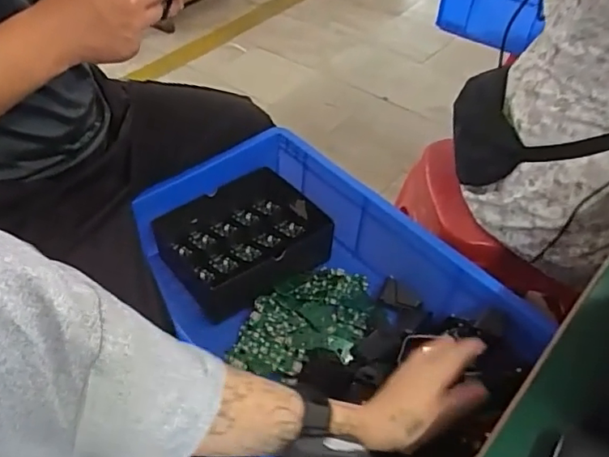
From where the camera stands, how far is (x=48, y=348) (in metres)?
0.213

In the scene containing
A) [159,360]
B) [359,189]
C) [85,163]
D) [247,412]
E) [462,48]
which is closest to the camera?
[159,360]

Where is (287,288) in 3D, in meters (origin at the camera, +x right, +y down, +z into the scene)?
(-0.032, 0.099, 0.874)

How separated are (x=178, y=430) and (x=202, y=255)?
0.582m

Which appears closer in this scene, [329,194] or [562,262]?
[562,262]

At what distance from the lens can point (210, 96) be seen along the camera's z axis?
0.963 metres

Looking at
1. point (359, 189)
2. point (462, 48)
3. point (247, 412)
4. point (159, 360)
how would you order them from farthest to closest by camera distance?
point (462, 48), point (359, 189), point (247, 412), point (159, 360)

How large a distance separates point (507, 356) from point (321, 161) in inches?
16.61

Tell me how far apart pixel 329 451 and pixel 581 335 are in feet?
0.796

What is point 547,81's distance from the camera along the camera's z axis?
762 mm

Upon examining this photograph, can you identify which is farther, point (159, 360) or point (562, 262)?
point (562, 262)

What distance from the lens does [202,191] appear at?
36.32 inches

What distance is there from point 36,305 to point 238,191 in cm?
76.2

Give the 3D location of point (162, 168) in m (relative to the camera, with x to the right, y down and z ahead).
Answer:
(-0.235, -0.096, 0.858)

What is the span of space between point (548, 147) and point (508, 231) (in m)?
0.147

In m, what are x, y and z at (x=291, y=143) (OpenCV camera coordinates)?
(-0.029, -0.147, 0.962)

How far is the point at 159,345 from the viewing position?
0.305 meters

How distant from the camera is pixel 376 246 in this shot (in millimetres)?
906

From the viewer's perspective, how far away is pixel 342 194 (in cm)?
90.9

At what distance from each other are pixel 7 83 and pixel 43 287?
0.381 meters

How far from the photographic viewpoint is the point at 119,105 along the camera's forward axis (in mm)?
777

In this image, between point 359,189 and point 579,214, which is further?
point 359,189

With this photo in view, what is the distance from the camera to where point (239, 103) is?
0.995m
